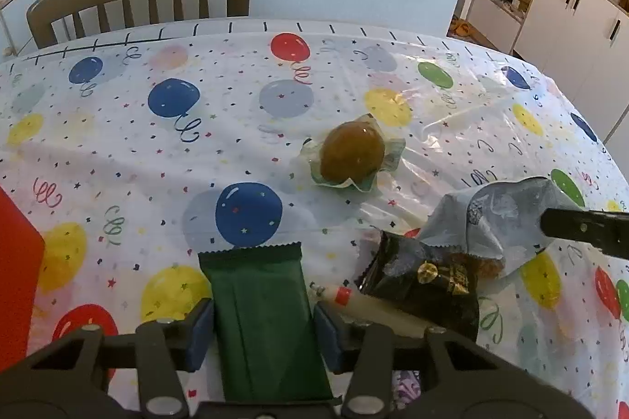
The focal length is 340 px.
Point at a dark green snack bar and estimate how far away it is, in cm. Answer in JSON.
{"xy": [269, 355], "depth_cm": 13.4}
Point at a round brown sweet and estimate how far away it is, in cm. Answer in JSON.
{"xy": [354, 150], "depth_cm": 19.8}
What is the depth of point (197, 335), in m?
0.113
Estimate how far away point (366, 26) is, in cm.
34.9
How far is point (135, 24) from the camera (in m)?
0.583
